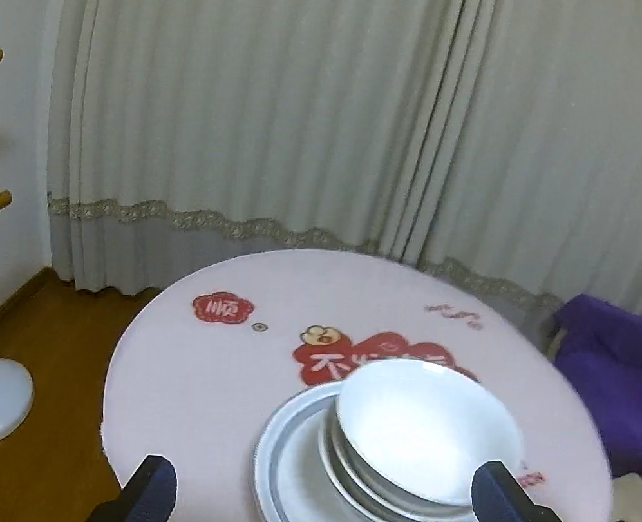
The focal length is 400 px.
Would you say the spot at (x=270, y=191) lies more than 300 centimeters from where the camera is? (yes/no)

no

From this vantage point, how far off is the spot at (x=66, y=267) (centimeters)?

153.8 centimeters

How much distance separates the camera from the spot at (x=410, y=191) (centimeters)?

129.3 centimeters

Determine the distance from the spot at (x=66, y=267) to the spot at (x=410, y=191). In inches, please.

57.6 inches

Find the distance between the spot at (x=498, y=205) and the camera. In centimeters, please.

129.9 centimeters

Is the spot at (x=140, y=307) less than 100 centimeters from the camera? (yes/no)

no

